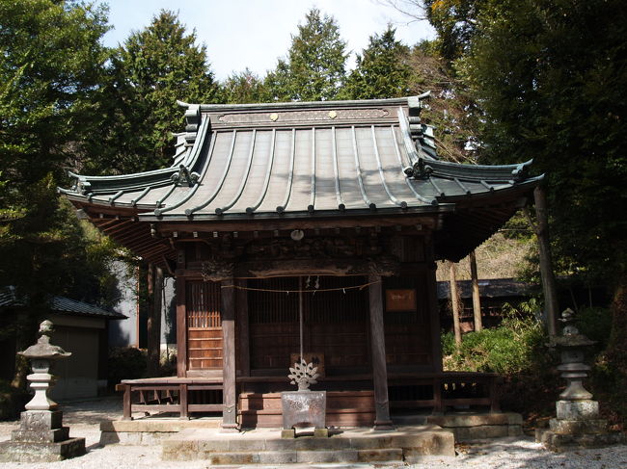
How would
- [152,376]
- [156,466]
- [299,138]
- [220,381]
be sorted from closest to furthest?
[156,466] → [220,381] → [299,138] → [152,376]

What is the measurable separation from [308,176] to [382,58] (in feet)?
66.8

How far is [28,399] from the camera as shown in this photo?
16969 mm

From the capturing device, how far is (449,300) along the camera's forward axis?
942 inches

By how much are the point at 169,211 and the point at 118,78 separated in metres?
15.8

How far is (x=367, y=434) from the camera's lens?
896 centimetres

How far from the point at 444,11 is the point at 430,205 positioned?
51.4 feet

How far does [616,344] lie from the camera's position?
1190cm

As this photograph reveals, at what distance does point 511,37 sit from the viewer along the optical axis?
13.7 meters

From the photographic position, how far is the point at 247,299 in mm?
10844

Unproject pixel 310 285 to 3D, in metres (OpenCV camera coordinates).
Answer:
(-0.07, 0.99, 10.80)

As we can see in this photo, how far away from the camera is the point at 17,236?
13.9 metres

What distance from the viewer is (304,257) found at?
9.78 meters

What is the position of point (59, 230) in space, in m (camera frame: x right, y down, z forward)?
(-7.30, -0.11, 16.03)

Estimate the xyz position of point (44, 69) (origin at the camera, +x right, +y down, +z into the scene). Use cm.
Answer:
(-805, -494, 1672)

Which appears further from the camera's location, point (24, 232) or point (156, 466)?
point (24, 232)

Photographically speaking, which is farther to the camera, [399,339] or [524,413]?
[524,413]

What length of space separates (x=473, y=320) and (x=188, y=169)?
17871 millimetres

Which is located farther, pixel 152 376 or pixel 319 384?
pixel 152 376

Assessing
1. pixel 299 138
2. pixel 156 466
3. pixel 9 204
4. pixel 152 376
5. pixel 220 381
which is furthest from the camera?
pixel 152 376

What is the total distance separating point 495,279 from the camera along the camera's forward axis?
84.8 ft

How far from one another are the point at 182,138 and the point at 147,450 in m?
7.03

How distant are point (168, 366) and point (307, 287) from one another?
16427 millimetres
